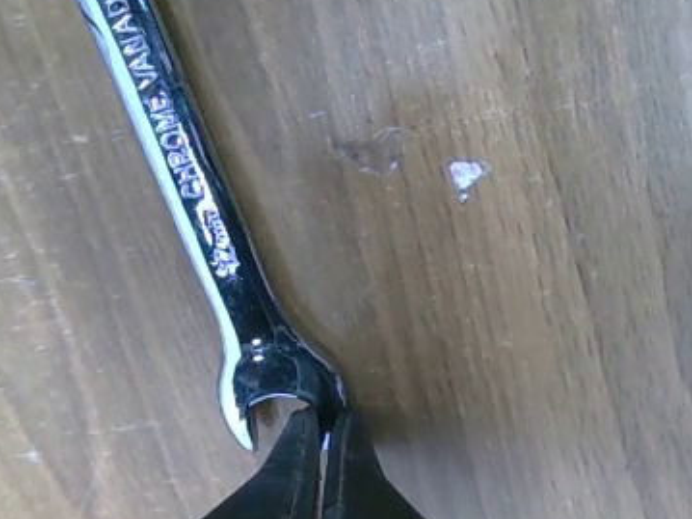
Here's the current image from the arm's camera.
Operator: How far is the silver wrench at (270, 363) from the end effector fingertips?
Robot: 1.8 cm
